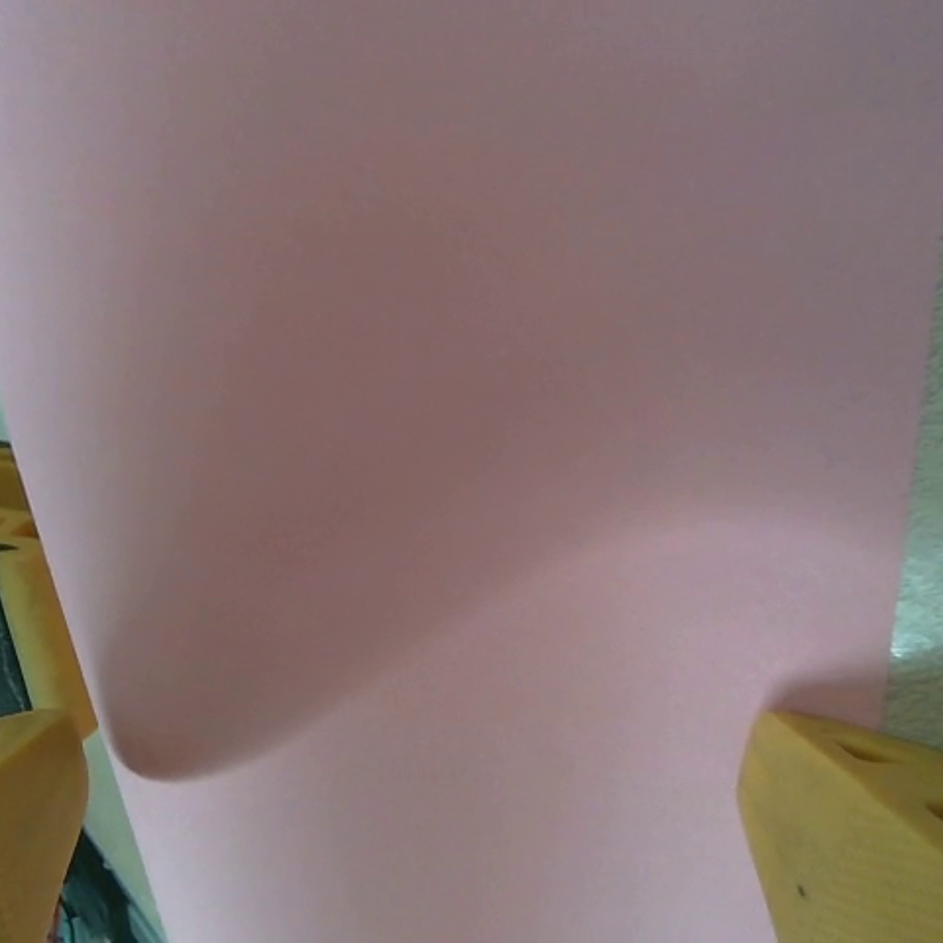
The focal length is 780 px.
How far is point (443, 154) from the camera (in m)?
0.094
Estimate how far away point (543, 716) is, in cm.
11.3
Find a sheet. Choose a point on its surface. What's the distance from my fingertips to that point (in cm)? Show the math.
Where the fingertips would meet: at (413, 745), depth ≈ 9.4 cm
Sheet: at (452, 393), depth ≈ 10.3 cm
Forward = object depth − fingertip depth = 10.3 − 9.4 = 0.9 cm
Right of the fingertips ≈ 0.5 cm
Down from the fingertips ≈ -4.4 cm
Distance = √(forward² + right² + down²) = √(0.9² + 0.5² + (-4.4)²) = 4.5 cm
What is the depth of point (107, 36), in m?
0.100
